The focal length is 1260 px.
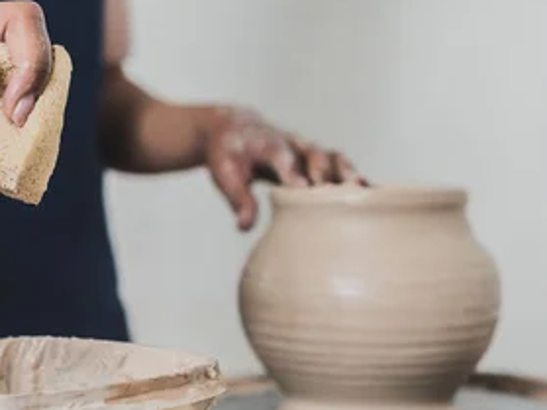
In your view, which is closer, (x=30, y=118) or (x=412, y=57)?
(x=30, y=118)

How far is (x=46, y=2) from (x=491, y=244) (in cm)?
97

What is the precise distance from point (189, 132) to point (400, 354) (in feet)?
1.33

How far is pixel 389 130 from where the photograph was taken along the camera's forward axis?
196cm

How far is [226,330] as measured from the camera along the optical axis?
2069 mm

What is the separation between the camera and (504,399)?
3.70ft

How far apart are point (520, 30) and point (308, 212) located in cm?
94

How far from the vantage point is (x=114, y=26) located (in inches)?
52.0

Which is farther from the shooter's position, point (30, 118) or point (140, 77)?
point (140, 77)

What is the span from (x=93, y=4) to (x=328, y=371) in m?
0.43

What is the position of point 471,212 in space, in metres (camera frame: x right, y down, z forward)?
(0.30, 0.01, 1.90)

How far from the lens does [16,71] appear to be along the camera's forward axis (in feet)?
2.07

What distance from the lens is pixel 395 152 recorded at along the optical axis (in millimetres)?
1953

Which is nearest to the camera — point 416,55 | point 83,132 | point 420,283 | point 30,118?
point 30,118

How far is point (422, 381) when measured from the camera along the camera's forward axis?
0.99 meters

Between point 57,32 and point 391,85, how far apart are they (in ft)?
2.95

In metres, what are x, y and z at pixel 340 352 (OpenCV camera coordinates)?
(0.05, 0.11, 0.98)

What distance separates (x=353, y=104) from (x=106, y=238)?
33.4 inches

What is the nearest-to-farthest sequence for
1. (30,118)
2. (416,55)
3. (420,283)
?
(30,118)
(420,283)
(416,55)

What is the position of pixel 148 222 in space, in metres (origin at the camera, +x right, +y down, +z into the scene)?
(-0.21, 0.03, 2.11)

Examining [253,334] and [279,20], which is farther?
[279,20]

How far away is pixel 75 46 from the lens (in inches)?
45.5

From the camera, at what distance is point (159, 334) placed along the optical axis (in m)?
2.10
